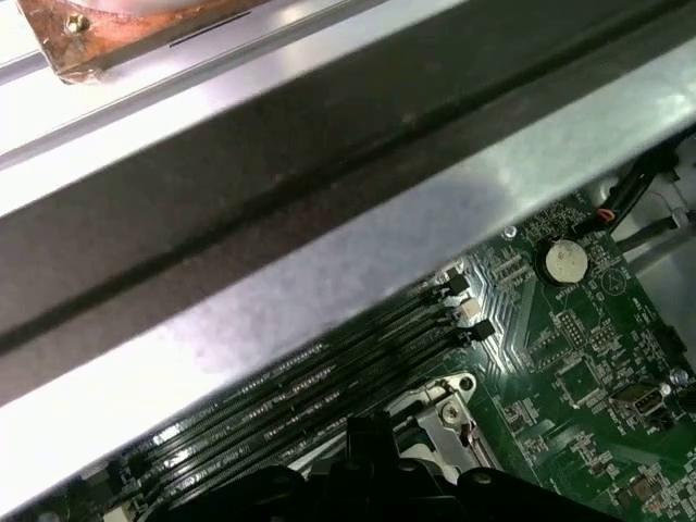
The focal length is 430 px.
Between the case wall @ (325,272) and the spot at (384,378), the one closer to the camera is the case wall @ (325,272).
The image puts the spot at (145,36) at a depth of twenty centimetres.
The distance from the spot at (65,494) to the spot at (673,233) is thirty centimetres.
Seen from the camera, the spot at (673,233) lies at a depth of twenty-two centimetres.
Looking through the camera, the spot at (203,47) is about twenty-one centimetres away.
